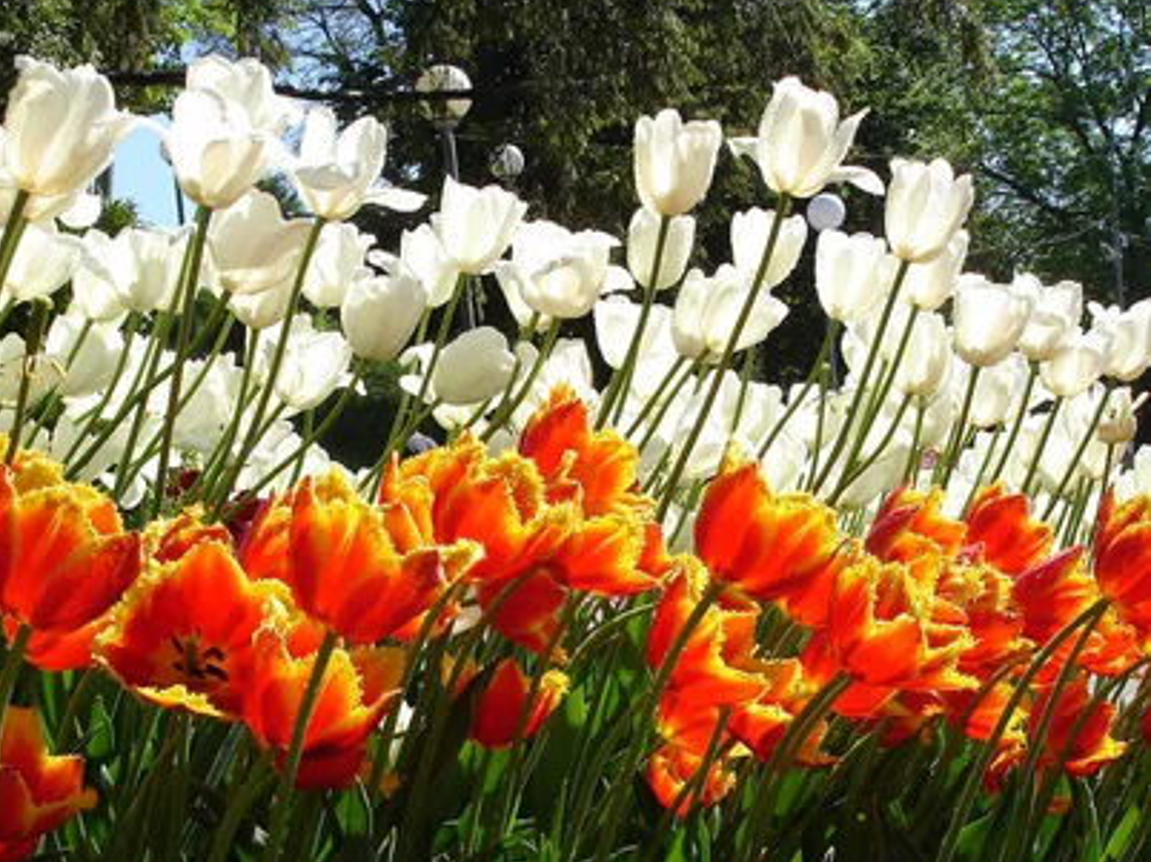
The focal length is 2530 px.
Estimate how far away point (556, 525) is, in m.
1.109
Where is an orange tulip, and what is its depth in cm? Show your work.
Location: (353, 559)
Edges: (256, 519), (450, 605)
Size in the image = √((450 − 256)² + (605 − 519)²) = 212 px
Actual size ≈ 8.9 cm
Depth = focal length × actual size ÷ size in the image = 2530 × 8.9 ÷ 212 = 106.2 cm
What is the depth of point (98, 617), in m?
1.063
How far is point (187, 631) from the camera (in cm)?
106.8
